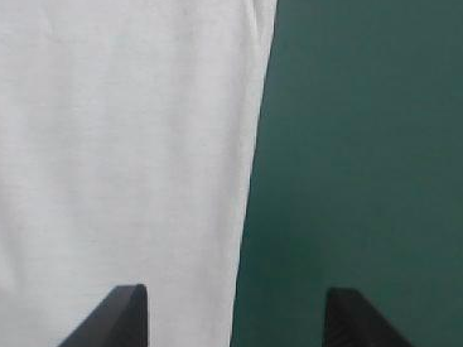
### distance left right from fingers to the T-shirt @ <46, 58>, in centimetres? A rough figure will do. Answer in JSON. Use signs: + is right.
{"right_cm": -9}

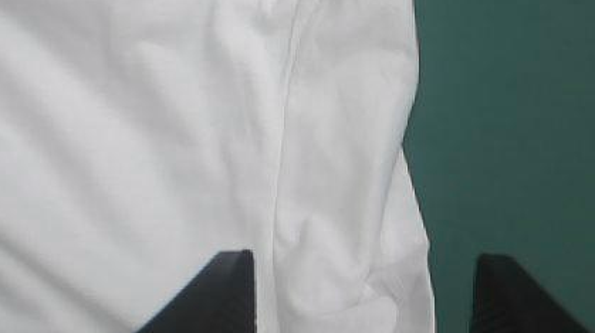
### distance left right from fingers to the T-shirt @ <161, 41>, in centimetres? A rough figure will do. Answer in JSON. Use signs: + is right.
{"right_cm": -10}

